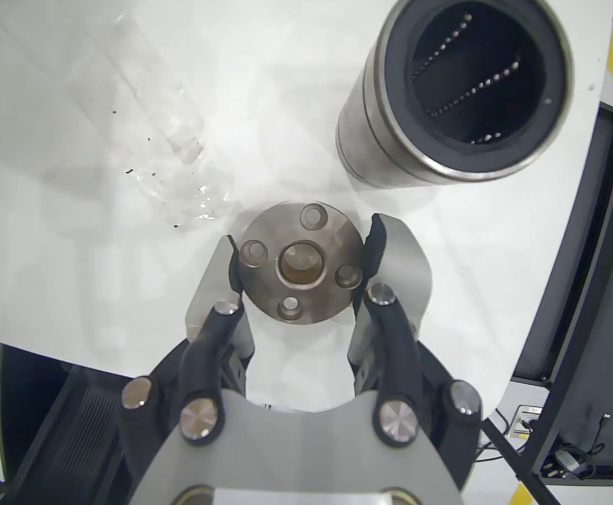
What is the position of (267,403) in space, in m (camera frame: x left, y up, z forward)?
(0.023, -0.089, 0.157)

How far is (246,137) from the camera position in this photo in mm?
125

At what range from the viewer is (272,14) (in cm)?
11.3

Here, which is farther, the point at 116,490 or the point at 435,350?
the point at 116,490

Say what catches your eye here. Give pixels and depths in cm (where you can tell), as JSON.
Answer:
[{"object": "bearing sleeve", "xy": [457, 84], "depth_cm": 8.3}, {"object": "clear plastic bag", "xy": [170, 139]}, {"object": "disc", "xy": [302, 264], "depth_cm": 11.1}]

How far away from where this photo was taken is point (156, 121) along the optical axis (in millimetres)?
123

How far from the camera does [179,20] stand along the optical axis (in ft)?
0.372

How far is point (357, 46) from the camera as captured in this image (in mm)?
116

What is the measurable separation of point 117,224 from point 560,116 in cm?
18.1

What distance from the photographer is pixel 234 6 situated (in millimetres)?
112

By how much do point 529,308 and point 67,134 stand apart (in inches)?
10.53

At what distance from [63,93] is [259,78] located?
0.099m

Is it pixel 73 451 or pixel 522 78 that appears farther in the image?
pixel 73 451

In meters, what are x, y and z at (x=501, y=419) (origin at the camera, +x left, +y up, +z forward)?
(-0.652, -0.563, 0.845)

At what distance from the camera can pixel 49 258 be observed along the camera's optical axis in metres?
0.137

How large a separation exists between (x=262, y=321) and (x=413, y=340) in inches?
3.53

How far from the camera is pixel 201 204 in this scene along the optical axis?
0.132 meters

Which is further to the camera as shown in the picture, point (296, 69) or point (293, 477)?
point (296, 69)
